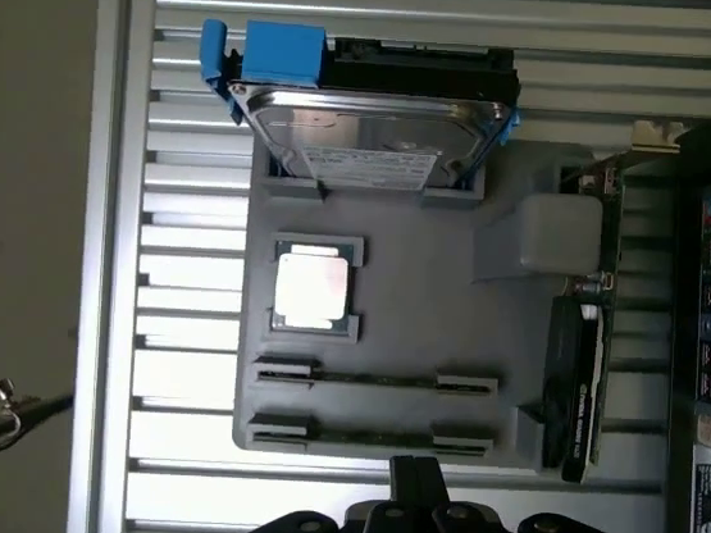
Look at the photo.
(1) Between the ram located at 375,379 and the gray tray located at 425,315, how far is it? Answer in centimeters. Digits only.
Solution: 5.1
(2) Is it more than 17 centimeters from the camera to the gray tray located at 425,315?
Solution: yes
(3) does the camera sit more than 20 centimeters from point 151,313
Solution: yes
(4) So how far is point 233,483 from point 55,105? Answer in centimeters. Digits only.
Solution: 124.7
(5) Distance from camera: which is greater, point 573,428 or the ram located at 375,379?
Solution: ram located at 375,379
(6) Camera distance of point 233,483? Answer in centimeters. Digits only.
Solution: 32.3
